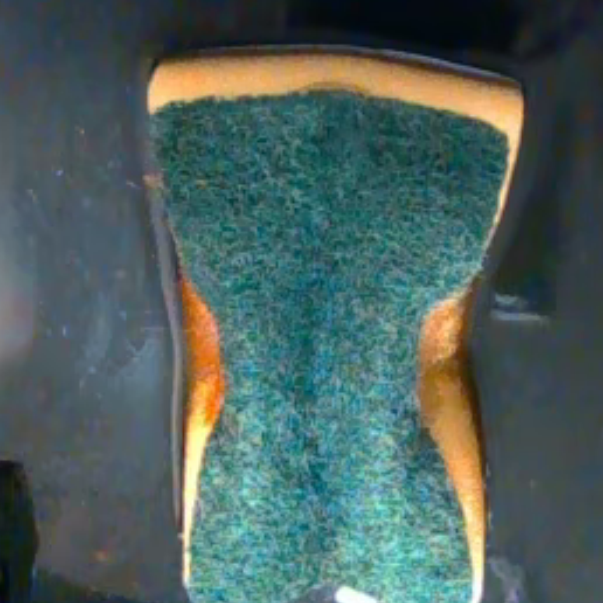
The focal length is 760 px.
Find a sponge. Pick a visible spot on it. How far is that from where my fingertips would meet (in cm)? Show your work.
Where the fingertips would meet: at (343, 508), depth ≈ 9.5 cm
Sponge: at (335, 153), depth ≈ 10.8 cm
Forward = object depth - fingertip depth = 10.8 - 9.5 = 1.3 cm
Right of the fingertips ≈ -0.1 cm
Down from the fingertips ≈ -4.6 cm
Straight-line distance = √(forward² + right² + down²) = √(1.3² + (-0.1)² + (-4.6)²) = 4.8 cm
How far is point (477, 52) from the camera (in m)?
0.13
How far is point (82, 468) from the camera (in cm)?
15.7
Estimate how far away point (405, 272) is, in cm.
11.4
